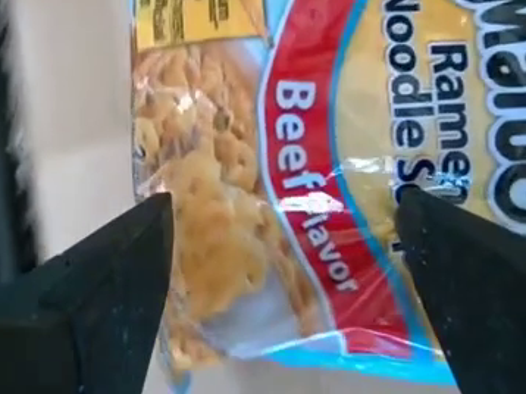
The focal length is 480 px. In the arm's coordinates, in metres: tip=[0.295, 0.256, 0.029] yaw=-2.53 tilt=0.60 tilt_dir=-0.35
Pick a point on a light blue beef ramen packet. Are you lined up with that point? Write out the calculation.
Light blue beef ramen packet: pixel (369, 102)
Going straight down, the gripper lands at: (295, 213)
Offset right in the image ≈ 0.017 m
Offset up in the image ≈ 0.023 m
Image right, in the arm's axes = (cos(yaw), sin(yaw)) = (cos(-2.53), sin(-2.53)) = (-0.819, -0.574)
Image up, in the arm's axes = (-sin(yaw), cos(yaw)) = (0.574, -0.819)
Move = offset right * image right + offset up * image up = 0.017 * (-0.819, -0.574) + 0.023 * (0.574, -0.819) = (-0.001, -0.029) m
New position = tip + move = (0.295, 0.256) + (-0.001, -0.029) = (0.294, 0.227) m
Distance to move = sqrt((-0.001)^2 + (-0.029)^2) = 0.029 m
Lined up (within 0.02 m)? 0.029 >= 0.02, so no
